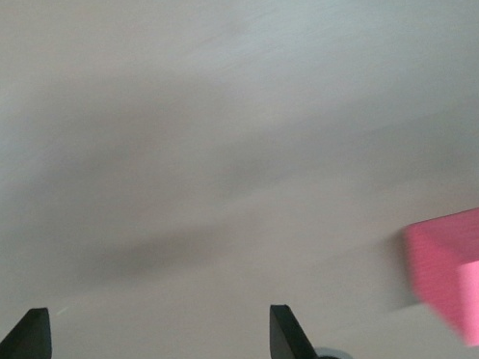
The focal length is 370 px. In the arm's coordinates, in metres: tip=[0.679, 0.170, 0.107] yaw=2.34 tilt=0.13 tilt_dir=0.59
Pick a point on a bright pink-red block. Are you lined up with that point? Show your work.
Bright pink-red block: at (449, 247)
Going straight down, the gripper lands at: (172, 222)
Error right in the image ≈ 0.180 m
Error up in the image ≈ -0.006 m
Image right, in the arm's axes = (cos(yaw), sin(yaw)) = (cos(2.34), sin(2.34)) = (-0.696, 0.718)
Image up, in the arm's axes = (-sin(yaw), cos(yaw)) = (-0.718, -0.696)
Move = error right × image right + error up × image up = 0.180 × (-0.696, 0.718) + (-0.006) × (-0.718, -0.696) = (-0.121, 0.133) m
Target = tip + move = (0.679, 0.170) + (-0.121, 0.133) = (0.558, 0.303) m
Distance to move = √((-0.121)² + 0.133²) = 0.180 m
Lined up (within 0.02 m)? 0.180 ≥ 0.02, so no
